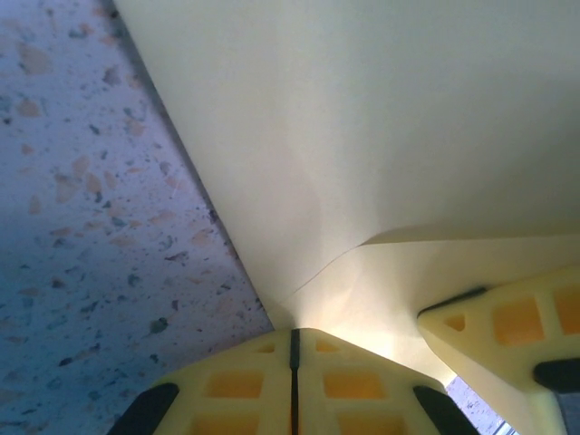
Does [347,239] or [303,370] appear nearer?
[303,370]

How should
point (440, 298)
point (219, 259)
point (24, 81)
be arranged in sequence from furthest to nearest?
point (440, 298), point (219, 259), point (24, 81)

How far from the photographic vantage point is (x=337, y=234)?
3.50 inches

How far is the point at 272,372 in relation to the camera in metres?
0.067

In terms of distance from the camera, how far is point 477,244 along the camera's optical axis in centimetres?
9.3

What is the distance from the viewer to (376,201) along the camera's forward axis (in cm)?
9.0

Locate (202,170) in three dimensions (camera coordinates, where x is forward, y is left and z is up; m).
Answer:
(0.068, 0.017, 0.009)

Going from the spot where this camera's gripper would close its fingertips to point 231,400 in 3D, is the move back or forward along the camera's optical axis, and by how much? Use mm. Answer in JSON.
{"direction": "back", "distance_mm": 35}

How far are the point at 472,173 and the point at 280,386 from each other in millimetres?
75

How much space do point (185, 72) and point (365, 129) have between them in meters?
0.042

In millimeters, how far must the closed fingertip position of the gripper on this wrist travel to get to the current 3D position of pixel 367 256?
31

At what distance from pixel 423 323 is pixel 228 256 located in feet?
0.191

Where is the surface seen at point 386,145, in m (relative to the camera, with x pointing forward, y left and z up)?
(0.086, -0.024, 0.017)

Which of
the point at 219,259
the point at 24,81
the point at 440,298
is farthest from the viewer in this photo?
the point at 440,298

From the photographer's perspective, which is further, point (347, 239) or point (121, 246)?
point (347, 239)

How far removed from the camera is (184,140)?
0.213ft

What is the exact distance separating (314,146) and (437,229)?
1.70 inches

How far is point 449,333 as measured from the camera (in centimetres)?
8.6

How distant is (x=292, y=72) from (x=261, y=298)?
0.051 m

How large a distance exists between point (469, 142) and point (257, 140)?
61mm

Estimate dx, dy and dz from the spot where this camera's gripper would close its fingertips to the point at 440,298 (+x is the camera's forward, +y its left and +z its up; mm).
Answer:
(6, -41, 11)

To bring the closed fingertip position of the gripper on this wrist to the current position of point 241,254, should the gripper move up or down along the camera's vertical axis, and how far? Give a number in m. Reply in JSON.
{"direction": "up", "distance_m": 0.026}

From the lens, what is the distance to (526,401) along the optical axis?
0.201ft

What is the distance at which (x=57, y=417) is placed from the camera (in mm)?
68

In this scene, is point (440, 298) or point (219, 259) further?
point (440, 298)

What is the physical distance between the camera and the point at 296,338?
80 millimetres

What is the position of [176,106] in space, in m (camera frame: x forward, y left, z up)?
(0.062, 0.020, 0.020)
